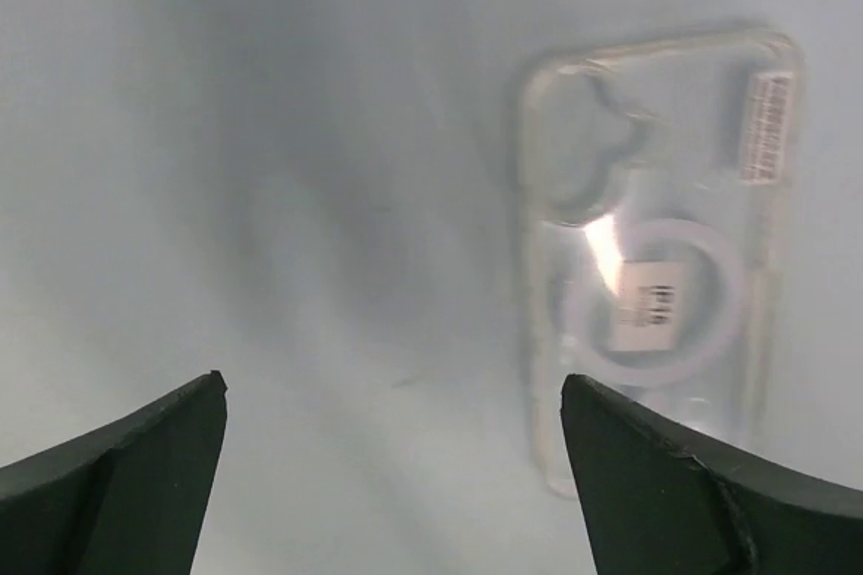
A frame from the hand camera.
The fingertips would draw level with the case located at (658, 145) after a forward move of 6.5 centimetres.
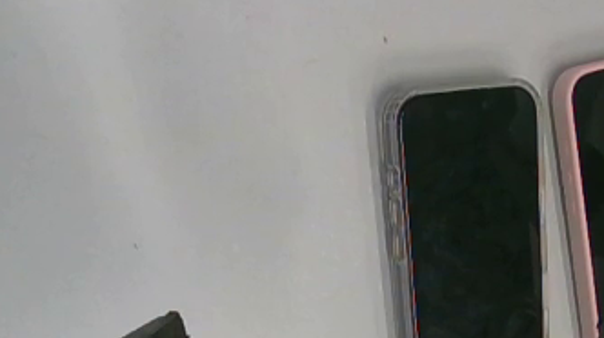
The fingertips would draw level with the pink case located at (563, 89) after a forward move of 17.9 centimetres.
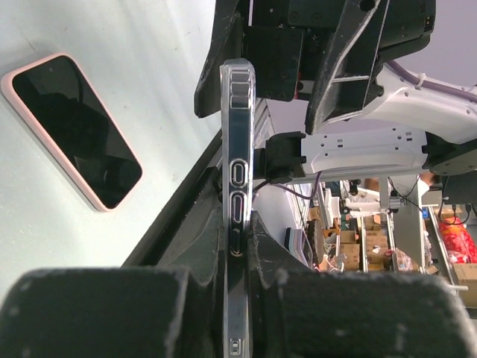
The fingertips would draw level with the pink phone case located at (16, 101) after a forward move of 11.6 centimetres.
